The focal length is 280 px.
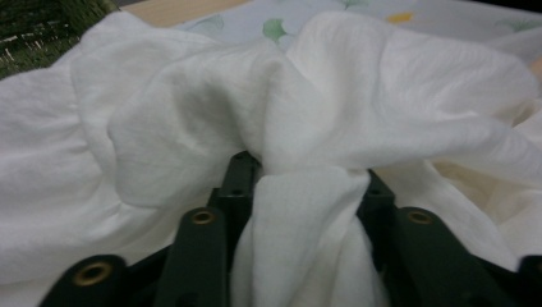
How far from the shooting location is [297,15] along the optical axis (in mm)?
385

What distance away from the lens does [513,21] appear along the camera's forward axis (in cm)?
45.6

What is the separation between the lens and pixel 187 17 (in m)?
0.352

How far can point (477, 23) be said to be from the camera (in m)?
0.441

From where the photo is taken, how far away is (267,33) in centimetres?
35.3

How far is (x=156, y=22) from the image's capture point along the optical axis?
33.9cm

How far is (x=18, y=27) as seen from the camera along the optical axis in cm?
27.2

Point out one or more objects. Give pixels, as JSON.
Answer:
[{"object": "white sheet", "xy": [299, 211]}]

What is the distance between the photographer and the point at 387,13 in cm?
42.4

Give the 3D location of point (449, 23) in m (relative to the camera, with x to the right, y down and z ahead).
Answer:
(0.279, -0.204, 0.431)

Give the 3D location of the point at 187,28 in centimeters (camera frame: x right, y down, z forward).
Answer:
(-10.2, -15.2, 33.6)
